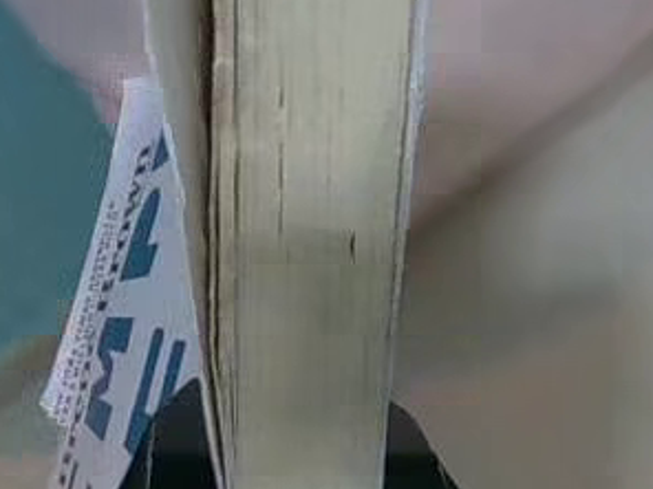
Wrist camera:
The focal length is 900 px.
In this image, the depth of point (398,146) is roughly 6.8 cm.
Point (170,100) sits 6.8 cm from the camera.
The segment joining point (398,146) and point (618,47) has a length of 33.3 cm.
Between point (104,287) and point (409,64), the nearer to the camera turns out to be point (409,64).
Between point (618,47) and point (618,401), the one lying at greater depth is point (618,47).
